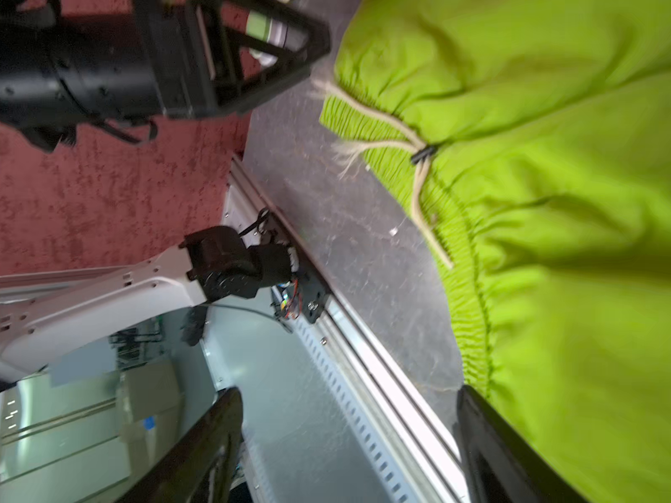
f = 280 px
[request] I'd like to know which is nearer the camera: the spot at 175,200 or the spot at 201,445. Use a full sentence.
[reply] Between the spot at 175,200 and the spot at 201,445, the one more in the foreground is the spot at 201,445.
[request] Which object has the greater depth, the spot at 438,365 or the spot at 442,46? Use a full sentence.
[reply] Between the spot at 438,365 and the spot at 442,46, the more distant from the lens is the spot at 438,365.
[request] quick q: the spot at 237,284 under 0.2 m from the cam?
[reply] nope
[request] depth from camera for the spot at 612,194
I need it in meters. No need to be exact. Tell me briefly.
[reply] The depth of the spot at 612,194 is 0.16 m.
[request] Please tell me the depth of the spot at 250,376 as seen from the camera. I need it in meters. No need to be exact. Use a full sentence.
[reply] Seen from the camera, the spot at 250,376 lies at a depth of 0.63 m.
[request] Using depth, how far is the spot at 250,376 from the spot at 201,445, in meters? No need to be exact. Use a full sentence.
[reply] The direct distance between the spot at 250,376 and the spot at 201,445 works out to 0.62 m.
